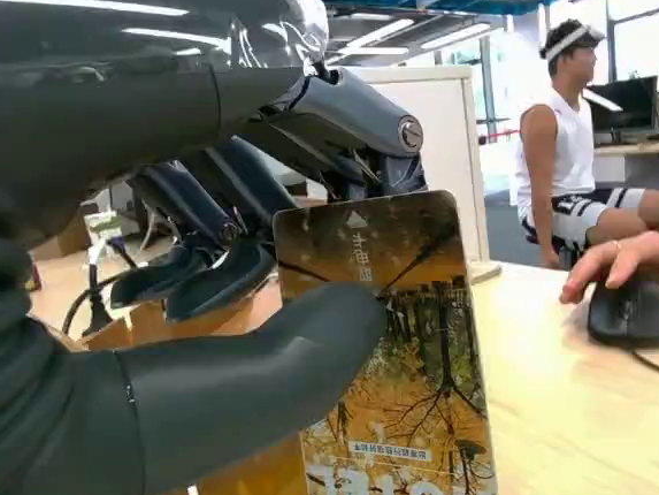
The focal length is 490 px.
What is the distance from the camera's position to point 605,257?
383 mm

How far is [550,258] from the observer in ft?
6.254

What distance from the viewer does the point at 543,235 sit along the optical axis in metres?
1.889

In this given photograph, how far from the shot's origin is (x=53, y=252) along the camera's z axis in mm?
1307

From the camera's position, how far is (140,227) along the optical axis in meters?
1.267

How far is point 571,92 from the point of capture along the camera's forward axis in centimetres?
185.9
